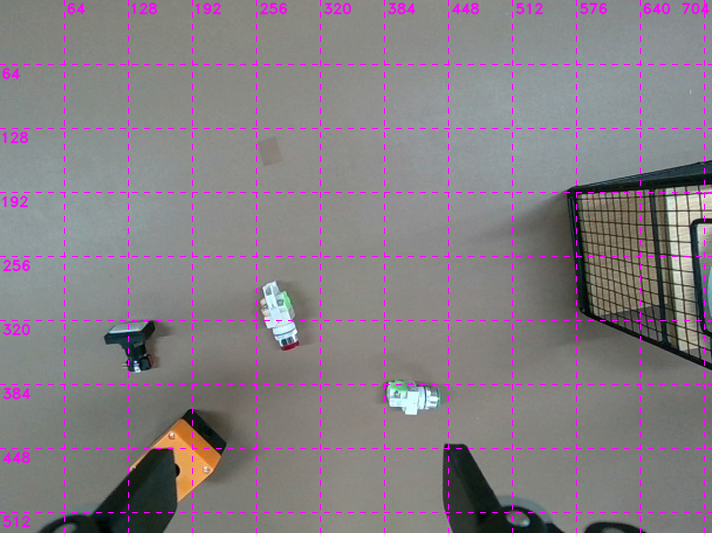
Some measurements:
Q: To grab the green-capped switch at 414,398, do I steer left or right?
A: right
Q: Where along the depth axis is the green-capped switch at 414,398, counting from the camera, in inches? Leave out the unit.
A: 21.6
